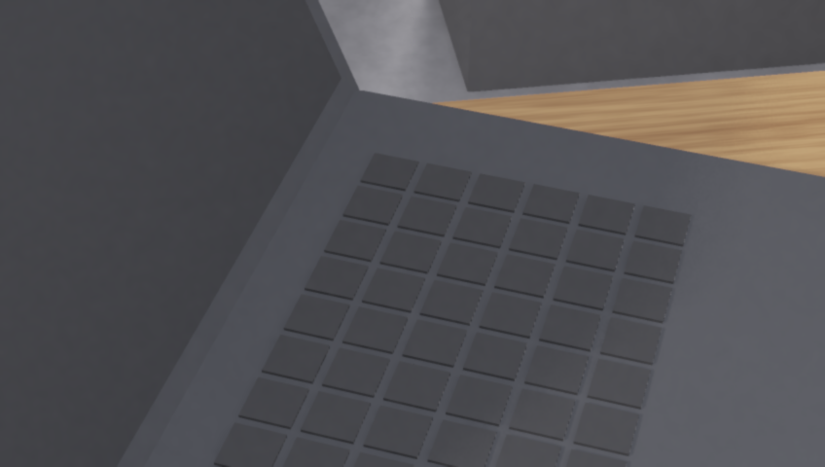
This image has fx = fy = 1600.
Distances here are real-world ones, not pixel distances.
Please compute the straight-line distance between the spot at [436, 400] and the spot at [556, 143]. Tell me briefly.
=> 0.133 meters
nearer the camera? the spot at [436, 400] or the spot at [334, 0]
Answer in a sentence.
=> The spot at [436, 400] sits closer.
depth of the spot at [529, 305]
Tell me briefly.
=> Looks like 0.501 meters.
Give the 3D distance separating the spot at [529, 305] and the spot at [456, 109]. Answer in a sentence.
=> The distance is about 0.106 meters.
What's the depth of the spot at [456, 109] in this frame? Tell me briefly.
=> About 0.580 meters.
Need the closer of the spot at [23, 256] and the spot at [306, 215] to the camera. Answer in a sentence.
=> That would be the spot at [23, 256].
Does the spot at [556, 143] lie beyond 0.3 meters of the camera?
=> yes
